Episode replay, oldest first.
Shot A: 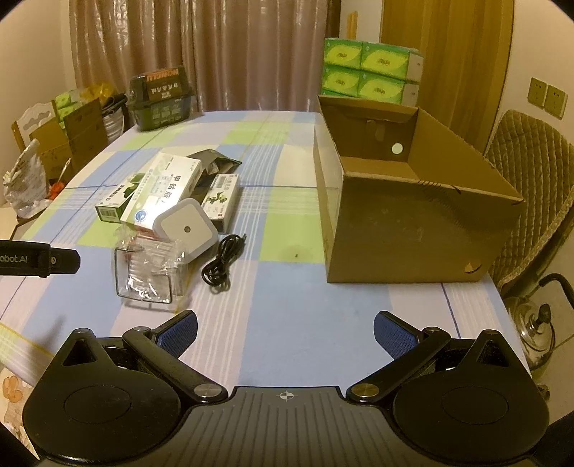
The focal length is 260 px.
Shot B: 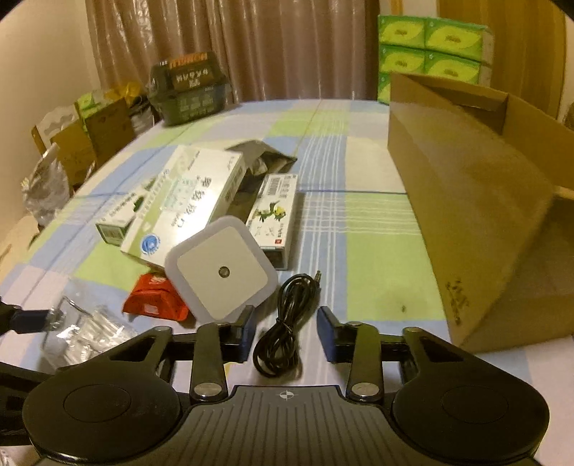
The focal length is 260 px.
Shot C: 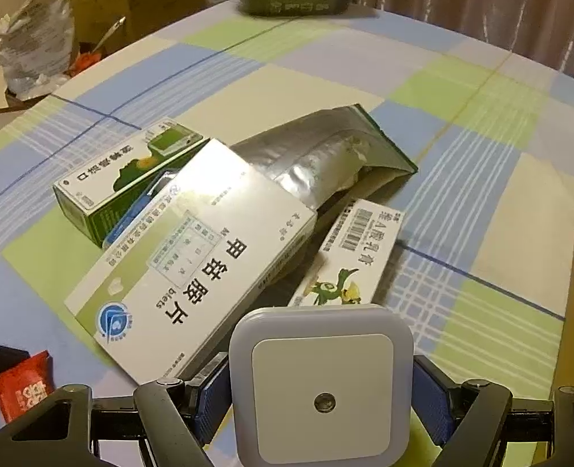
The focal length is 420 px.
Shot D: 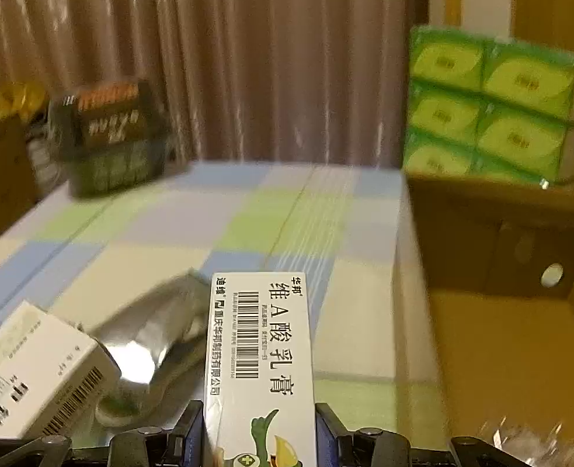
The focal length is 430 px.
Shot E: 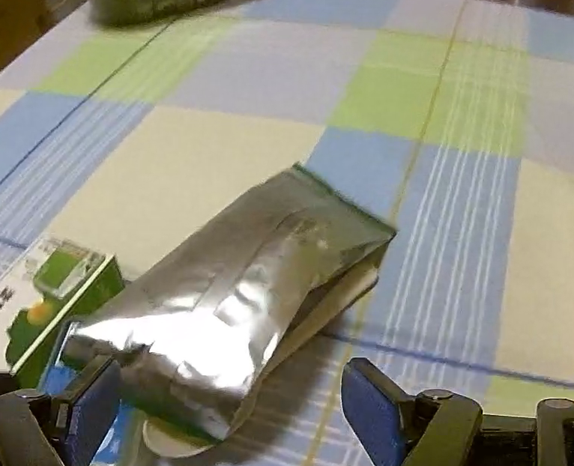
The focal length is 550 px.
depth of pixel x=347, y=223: 31 cm
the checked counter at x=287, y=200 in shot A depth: 41 cm
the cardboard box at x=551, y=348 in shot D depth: 36 cm
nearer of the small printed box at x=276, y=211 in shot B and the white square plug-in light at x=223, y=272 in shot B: the white square plug-in light
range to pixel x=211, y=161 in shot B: 23 cm
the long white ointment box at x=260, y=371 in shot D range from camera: 13 cm
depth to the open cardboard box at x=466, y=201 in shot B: 14 cm
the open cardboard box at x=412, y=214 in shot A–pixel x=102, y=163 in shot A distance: 66 cm
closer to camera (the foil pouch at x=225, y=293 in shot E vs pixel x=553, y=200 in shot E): the foil pouch at x=225, y=293 in shot E
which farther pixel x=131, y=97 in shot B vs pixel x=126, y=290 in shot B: pixel x=131, y=97 in shot B
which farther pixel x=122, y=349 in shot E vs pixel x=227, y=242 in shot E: pixel x=227, y=242 in shot E
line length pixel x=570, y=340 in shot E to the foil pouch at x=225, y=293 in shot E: 19 cm
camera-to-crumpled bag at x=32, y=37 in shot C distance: 93 cm
